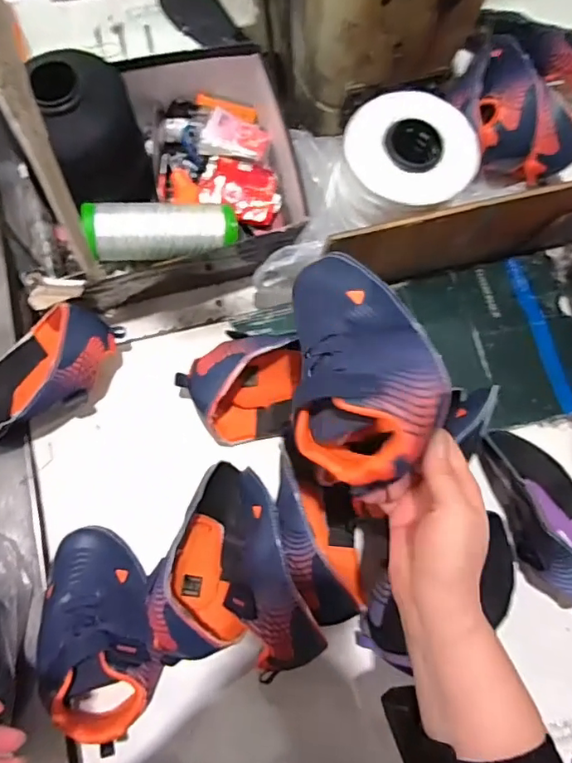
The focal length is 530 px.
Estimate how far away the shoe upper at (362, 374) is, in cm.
39.3
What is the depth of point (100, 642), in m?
0.483
